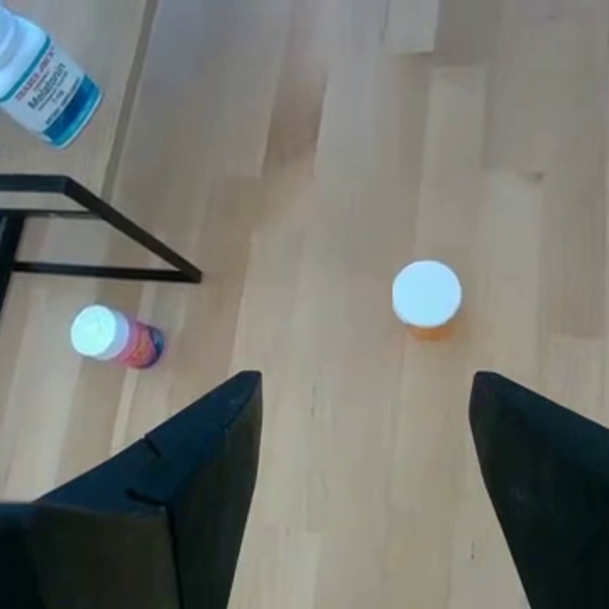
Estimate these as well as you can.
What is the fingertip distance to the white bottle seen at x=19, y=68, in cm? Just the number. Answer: 29.7
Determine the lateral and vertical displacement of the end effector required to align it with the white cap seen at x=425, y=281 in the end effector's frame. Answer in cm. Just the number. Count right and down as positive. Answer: [6.2, 5.3]
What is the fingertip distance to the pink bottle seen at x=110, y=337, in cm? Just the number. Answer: 32.9
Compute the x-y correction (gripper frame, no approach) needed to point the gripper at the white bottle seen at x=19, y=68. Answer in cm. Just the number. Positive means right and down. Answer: [-17.4, -7.8]
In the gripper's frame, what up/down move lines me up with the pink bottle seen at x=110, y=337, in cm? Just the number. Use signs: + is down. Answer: 10.0
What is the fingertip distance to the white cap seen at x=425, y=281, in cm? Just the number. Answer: 26.9
